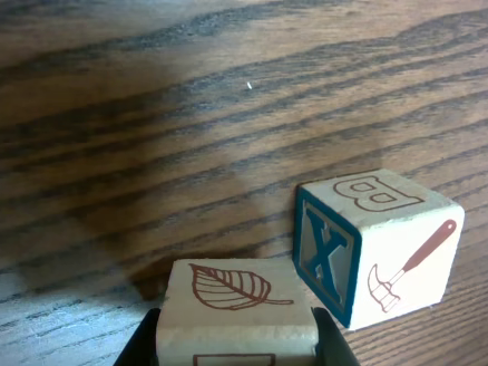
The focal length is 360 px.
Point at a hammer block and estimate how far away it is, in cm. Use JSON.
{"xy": [379, 227], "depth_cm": 8.3}
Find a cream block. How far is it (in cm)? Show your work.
Position in the image: (237, 334)
Endpoints: (157, 330), (316, 330)
Apparent size = 316 - 157 = 159 px
Actual size ≈ 3.4 cm
Distance = focal length * actual size / apparent size = 360 * 3.4 / 159 = 7.7 cm
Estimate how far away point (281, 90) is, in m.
0.09
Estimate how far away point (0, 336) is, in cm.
9.1
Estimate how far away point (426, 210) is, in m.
0.09
